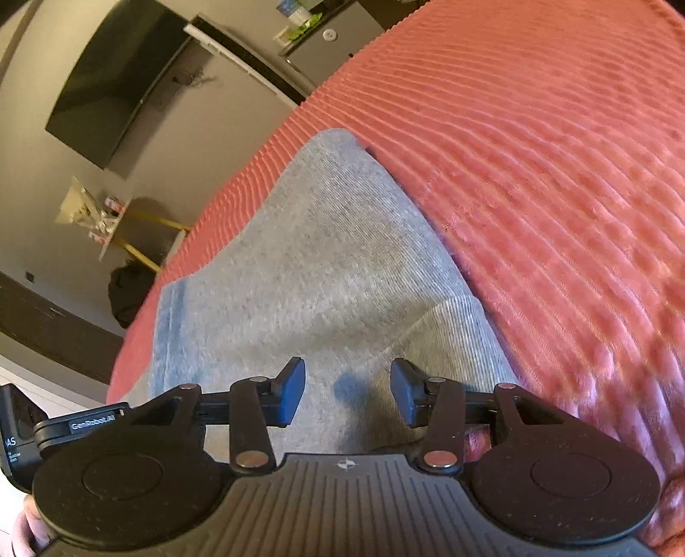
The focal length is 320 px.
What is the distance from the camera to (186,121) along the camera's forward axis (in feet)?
4.889

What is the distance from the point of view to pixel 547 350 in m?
0.126

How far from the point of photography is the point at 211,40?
1.022 m

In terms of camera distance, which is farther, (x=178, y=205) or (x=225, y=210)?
(x=178, y=205)

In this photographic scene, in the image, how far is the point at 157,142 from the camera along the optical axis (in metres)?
1.511

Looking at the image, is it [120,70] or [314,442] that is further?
[120,70]

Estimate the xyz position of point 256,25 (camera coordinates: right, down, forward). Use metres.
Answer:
(-0.480, -1.364, 1.157)

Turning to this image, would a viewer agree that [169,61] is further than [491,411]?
Yes

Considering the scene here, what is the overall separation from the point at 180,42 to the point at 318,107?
1456 mm

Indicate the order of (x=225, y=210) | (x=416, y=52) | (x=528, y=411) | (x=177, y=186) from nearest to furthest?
(x=528, y=411) < (x=416, y=52) < (x=225, y=210) < (x=177, y=186)

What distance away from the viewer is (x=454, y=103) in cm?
23.5

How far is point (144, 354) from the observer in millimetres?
553

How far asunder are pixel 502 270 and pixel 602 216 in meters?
0.064

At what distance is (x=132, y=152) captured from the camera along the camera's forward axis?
4.877 feet

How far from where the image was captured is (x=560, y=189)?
0.480ft

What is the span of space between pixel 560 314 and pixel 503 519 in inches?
4.56

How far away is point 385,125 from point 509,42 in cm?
16.5

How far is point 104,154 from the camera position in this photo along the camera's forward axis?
4.402ft

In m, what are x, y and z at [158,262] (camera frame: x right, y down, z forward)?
(-1.331, -0.215, 1.936)

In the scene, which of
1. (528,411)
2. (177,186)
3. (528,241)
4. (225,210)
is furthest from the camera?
(177,186)

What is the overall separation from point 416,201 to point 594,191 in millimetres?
122

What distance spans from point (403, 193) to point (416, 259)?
0.257ft

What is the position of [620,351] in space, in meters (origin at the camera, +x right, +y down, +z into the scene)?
(0.117, 0.025, 0.102)
